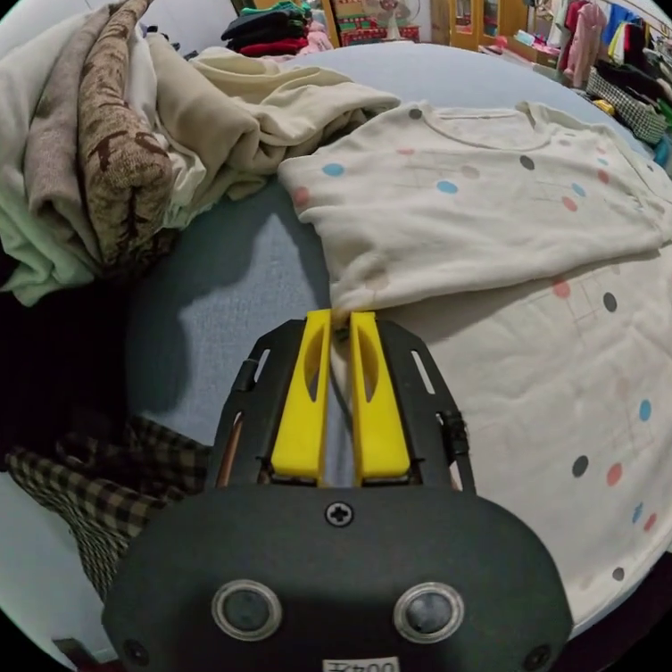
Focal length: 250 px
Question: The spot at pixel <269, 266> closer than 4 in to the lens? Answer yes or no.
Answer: No

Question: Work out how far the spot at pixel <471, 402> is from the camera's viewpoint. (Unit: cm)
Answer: The spot at pixel <471, 402> sits about 16.1 cm away.

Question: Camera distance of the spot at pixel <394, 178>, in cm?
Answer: The depth is 22.3 cm.

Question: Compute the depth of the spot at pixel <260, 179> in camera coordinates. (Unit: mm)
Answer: Depth: 259 mm.

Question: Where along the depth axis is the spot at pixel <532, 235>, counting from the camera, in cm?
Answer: The camera is 17.9 cm from the spot at pixel <532, 235>.

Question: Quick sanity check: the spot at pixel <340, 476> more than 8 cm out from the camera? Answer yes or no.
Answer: Yes

